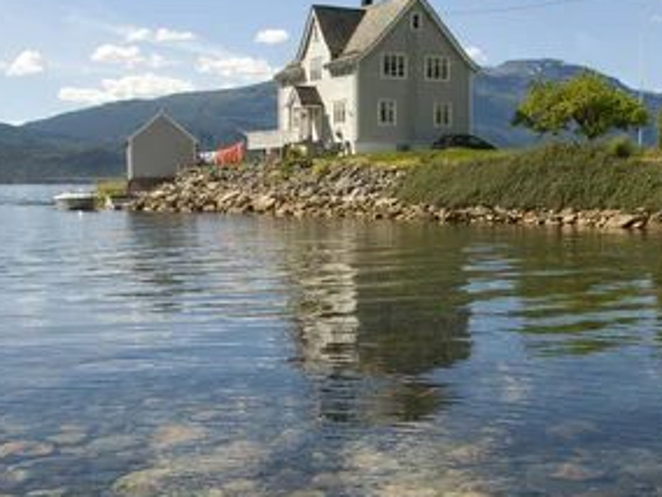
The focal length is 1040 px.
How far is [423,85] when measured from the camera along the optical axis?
67.6 m

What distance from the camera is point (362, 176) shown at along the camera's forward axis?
58.3m

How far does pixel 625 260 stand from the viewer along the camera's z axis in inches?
955

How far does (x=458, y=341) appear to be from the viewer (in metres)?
11.5

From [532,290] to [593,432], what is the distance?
1041 centimetres

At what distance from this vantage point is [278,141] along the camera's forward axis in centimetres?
7363

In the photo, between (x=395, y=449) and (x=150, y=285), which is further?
(x=150, y=285)

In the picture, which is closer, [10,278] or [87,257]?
[10,278]

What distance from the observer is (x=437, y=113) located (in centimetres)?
6873

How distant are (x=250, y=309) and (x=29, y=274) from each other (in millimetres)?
8663

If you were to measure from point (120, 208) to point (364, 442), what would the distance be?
222ft

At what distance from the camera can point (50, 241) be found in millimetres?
35640

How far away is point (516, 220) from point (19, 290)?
31190 millimetres

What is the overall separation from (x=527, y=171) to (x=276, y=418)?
42462 millimetres

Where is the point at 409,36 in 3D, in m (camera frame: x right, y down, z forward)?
(5.06, -13.57, 67.08)

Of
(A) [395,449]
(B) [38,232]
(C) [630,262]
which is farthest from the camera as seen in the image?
(B) [38,232]

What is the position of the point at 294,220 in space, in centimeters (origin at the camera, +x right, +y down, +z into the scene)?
(-172, -135, 5114)

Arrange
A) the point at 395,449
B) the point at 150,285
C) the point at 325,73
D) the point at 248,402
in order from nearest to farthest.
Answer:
the point at 395,449
the point at 248,402
the point at 150,285
the point at 325,73

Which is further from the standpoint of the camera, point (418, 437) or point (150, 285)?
point (150, 285)

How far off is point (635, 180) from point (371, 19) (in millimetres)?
30442

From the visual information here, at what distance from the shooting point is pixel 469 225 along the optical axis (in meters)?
44.9

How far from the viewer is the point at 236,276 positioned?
20.8 m

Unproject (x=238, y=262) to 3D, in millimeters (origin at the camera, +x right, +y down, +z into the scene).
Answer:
(-2148, 340, 24749)
